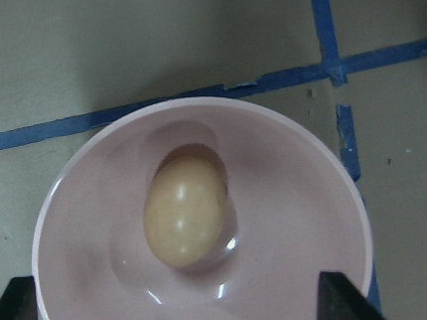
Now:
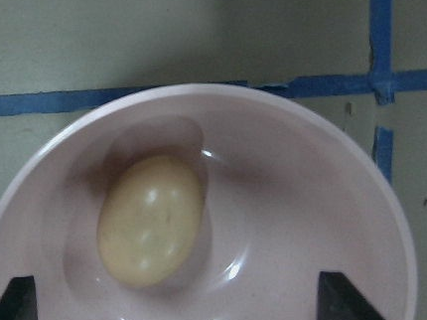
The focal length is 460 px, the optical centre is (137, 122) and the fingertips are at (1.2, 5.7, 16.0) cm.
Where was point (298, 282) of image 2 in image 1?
[289, 245]
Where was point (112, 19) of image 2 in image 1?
[105, 52]
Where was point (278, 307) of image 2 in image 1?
[276, 266]
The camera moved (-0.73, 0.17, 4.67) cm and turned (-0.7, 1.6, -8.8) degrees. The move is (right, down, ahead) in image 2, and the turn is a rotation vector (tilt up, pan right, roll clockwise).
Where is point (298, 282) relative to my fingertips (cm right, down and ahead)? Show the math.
Match in image 1: (289, 245)
Lens distortion: small
With the camera's turn undone = (289, 245) rotated by (0.7, -1.6, 8.8) degrees = (255, 259)
Parallax in x = 255 - 298 = -43 px
Pixels from centre = 255 - 137 = 118 px
Depth = (focal length × move right - pixels from centre × move ahead) / parallax = (460 × (-0.73) - 118 × 4.67) / (-43) = (-335.8 - 551.06) / (-43) = -886.86 / (-43) = 20.6 cm
Right of the camera = (x - centre x) × depth / focal length = (298 - 137) × 20.6 / 460 = 7.2 cm
Down from the camera = (y - centre y) × depth / focal length = (282 - 122) × 20.6 / 460 = 7.2 cm
Offset = (right, down, depth) - fingertips = (7.2, 7.2, 20.6) - (1.2, 5.7, 16.0) = (6.0, 1.5, 4.6) cm
Is that point where the fingertips would close? no
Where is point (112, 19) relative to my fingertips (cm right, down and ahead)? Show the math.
Match in image 1: (105, 52)
Lens distortion: small
With the camera's turn undone = (105, 52) rotated by (0.7, -1.6, 8.8) degrees = (104, 41)
Parallax in y = 41 - 19 = 22 px
Pixels from centre = 41 - 122 = -81 px
Depth = (focal length × move down - pixels from centre × move ahead) / parallax = (460 × 0.17 - (-81) × 4.67) / 22 = (78.2 - (-378.27)) / 22 = 456.47 / 22 = 20.7 cm
Right of the camera = (x - centre x) × depth / focal length = (112 - 137) × 20.7 / 460 = -1.1 cm
Down from the camera = (y - centre y) × depth / focal length = (19 - 122) × 20.7 / 460 = -4.6 cm
Offset = (right, down, depth) - fingertips = (-1.1, -4.6, 20.7) - (1.2, 5.7, 16.0) = (-2.3, -10.3, 4.7) cm
Is that point where the fingertips would close? no
